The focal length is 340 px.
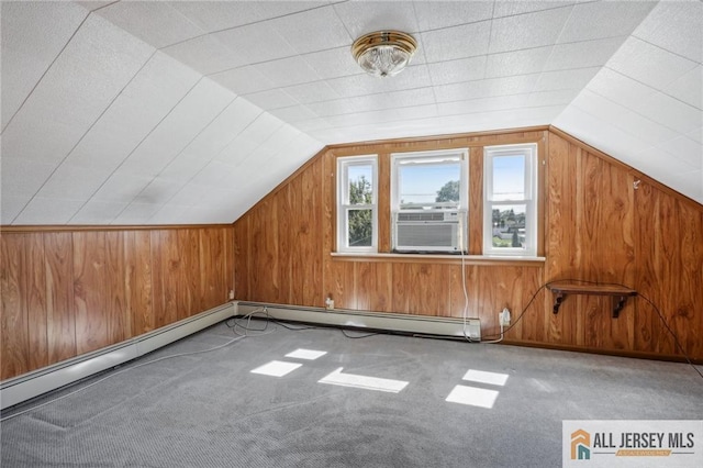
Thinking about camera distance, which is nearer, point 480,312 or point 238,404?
point 238,404

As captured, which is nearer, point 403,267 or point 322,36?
point 322,36

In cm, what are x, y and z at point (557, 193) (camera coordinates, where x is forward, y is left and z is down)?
(321, -193, -37)

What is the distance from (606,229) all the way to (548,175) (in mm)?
686

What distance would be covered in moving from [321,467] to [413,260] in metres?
2.31

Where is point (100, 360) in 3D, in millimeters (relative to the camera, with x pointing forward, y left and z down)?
(2727, 1994, 1008)

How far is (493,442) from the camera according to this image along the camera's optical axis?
1.88 meters

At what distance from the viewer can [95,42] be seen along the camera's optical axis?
60.7 inches

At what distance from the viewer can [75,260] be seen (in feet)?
8.71

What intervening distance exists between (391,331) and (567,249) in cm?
188

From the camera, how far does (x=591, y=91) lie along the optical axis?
89.5 inches

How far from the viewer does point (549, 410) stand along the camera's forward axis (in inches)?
86.1

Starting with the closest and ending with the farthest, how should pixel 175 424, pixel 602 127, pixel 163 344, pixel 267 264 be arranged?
pixel 175 424
pixel 602 127
pixel 163 344
pixel 267 264

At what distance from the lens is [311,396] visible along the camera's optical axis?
238 centimetres

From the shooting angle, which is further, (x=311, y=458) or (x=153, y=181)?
(x=153, y=181)

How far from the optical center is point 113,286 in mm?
2943

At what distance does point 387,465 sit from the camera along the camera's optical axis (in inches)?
67.5

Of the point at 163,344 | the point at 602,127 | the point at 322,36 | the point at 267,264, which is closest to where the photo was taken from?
the point at 322,36

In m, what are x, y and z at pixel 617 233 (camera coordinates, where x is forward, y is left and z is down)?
(3.05, -2.37, 0.00)

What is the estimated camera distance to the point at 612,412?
2.16 m

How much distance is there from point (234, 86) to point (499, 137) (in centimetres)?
249

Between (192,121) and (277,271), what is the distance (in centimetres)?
227

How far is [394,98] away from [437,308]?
7.12 ft
